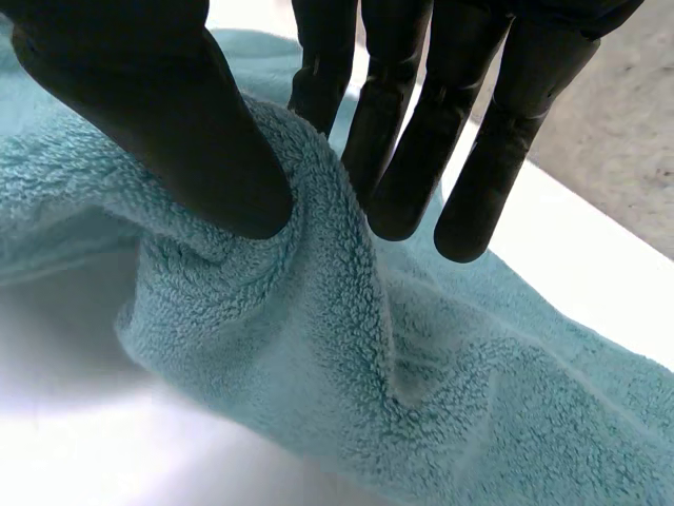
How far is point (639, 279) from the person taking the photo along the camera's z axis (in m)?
0.461

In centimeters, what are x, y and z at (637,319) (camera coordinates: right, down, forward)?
(30.5, 7.0, 41.1)

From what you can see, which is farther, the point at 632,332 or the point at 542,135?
the point at 542,135

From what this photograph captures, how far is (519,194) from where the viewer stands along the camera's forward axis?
20.30 inches

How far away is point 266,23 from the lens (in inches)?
25.76

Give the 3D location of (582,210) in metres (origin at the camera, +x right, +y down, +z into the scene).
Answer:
(0.325, -0.051, 0.536)

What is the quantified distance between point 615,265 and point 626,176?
0.442 feet

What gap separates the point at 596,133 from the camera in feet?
1.758

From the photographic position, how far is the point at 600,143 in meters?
0.535

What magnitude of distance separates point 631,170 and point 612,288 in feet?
0.597

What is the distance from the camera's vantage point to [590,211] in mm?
541

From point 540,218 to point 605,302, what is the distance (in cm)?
12.0

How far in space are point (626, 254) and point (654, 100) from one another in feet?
0.608

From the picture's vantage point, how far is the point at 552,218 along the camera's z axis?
1.634 ft

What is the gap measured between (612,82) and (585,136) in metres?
0.069

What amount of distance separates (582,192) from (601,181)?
0.084ft

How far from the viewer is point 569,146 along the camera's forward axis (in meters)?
0.562

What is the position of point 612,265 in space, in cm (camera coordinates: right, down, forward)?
(31.6, 1.8, 46.5)

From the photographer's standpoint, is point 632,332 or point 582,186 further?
point 582,186

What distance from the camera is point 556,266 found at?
0.433 meters
